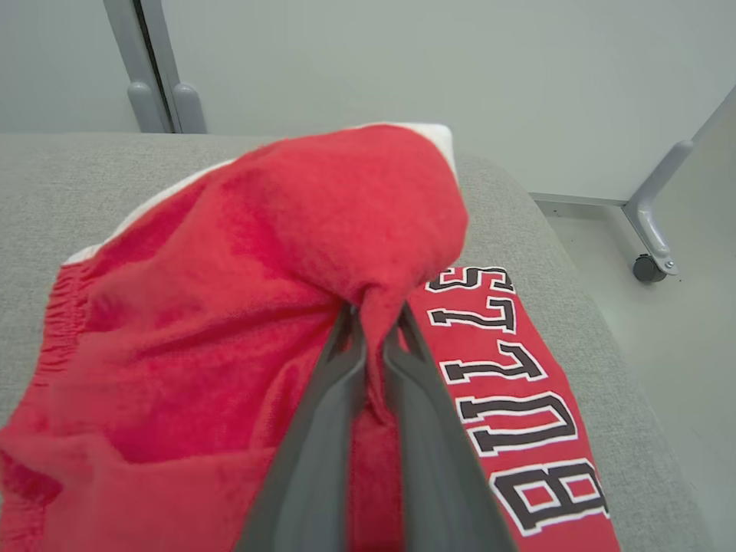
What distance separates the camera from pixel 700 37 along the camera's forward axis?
2.068 ft

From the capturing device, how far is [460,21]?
587mm

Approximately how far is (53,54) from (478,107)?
711mm

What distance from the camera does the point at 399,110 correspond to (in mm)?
692

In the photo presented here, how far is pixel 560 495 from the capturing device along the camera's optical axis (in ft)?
0.510

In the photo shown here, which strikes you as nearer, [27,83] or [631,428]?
[631,428]

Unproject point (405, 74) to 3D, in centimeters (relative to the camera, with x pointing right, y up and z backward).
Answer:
(6.4, 34.4, -64.5)

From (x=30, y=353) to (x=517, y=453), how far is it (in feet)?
0.785

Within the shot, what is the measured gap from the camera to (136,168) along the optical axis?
279 millimetres

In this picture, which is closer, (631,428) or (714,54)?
(631,428)

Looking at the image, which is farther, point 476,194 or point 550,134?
point 550,134

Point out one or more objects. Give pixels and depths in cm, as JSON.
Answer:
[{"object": "lettered jersey", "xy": [507, 398], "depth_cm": 18.4}]

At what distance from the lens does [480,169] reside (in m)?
0.372

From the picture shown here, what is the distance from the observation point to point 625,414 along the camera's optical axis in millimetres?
219

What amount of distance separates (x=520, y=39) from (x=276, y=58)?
1.316ft

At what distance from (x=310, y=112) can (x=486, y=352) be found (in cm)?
60.8

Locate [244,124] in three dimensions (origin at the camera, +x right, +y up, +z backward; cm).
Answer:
(-22.7, 27.6, -68.3)

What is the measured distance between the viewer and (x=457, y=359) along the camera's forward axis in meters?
0.193
